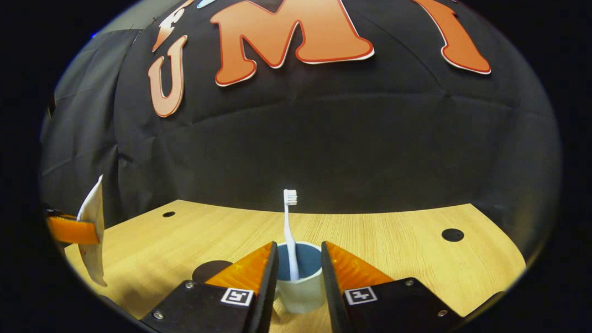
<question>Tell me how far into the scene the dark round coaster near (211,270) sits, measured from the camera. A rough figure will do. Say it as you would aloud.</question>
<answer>two hundred thirty-four millimetres</answer>
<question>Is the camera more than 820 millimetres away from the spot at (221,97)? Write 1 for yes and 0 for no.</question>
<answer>0</answer>
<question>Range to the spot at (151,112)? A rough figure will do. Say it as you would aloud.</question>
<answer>five hundred one millimetres</answer>
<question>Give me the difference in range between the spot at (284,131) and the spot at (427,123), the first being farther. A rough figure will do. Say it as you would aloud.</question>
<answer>one hundred six millimetres</answer>
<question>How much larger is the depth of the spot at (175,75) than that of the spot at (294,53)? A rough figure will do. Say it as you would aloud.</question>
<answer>one hundred six millimetres</answer>
